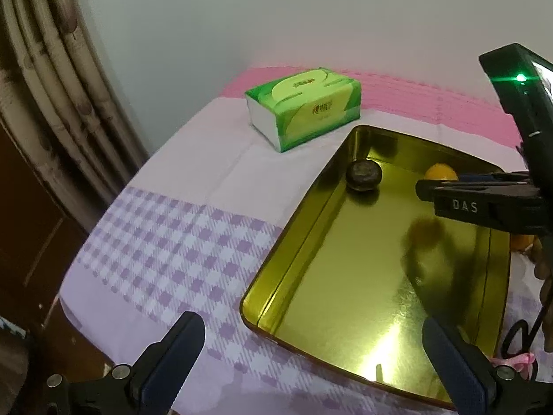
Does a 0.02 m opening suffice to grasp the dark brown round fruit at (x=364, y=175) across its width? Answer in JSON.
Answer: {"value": false}
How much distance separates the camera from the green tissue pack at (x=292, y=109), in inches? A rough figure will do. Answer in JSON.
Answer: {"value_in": 12}
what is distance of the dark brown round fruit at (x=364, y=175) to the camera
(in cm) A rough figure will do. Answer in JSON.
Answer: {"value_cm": 27}
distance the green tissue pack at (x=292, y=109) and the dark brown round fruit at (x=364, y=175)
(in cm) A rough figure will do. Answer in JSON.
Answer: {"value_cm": 12}
